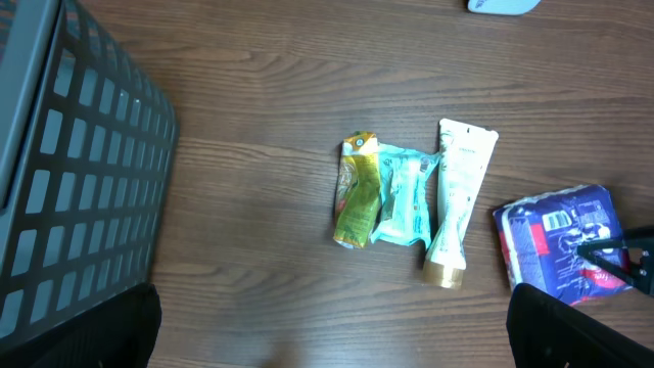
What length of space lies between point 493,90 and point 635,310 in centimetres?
35.0

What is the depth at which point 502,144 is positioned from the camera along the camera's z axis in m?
0.445

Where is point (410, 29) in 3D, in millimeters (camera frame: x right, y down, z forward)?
(111, -212, 449)

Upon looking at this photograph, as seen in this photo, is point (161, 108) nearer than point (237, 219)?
Yes

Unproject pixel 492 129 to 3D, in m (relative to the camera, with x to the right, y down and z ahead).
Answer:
(0.221, -0.075, 0.446)

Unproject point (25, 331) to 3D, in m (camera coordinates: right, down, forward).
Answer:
(-0.189, 0.091, 0.205)

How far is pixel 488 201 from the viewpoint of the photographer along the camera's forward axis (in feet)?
1.447

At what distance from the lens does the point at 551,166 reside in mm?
446

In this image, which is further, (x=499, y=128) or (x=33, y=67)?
(x=499, y=128)

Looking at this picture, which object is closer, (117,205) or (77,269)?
(77,269)

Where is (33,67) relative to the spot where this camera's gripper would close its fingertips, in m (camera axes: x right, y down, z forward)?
(-0.143, -0.091, 0.065)

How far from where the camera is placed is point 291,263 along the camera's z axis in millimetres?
431

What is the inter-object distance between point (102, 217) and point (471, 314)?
432 mm

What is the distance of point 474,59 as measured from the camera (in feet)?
1.476

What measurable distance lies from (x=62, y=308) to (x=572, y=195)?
1.693ft

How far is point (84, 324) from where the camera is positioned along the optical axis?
0.068 metres

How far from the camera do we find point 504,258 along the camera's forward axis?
396 mm

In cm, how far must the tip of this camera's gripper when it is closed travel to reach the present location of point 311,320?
36.2

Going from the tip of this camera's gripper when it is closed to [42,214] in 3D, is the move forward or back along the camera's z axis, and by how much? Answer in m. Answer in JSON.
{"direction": "forward", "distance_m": 0.104}

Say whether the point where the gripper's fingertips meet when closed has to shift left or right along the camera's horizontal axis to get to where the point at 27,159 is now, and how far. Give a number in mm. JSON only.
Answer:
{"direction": "left", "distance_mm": 156}

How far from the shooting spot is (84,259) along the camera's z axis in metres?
0.251

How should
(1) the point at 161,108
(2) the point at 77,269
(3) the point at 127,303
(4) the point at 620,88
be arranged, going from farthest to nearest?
(4) the point at 620,88, (1) the point at 161,108, (2) the point at 77,269, (3) the point at 127,303

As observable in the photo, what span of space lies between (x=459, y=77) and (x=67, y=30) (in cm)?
42.1

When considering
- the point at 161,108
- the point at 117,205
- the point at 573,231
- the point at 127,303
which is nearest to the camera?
the point at 127,303

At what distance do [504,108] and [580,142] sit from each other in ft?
0.378

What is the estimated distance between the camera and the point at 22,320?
0.202m

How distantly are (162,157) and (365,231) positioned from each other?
24.2 centimetres
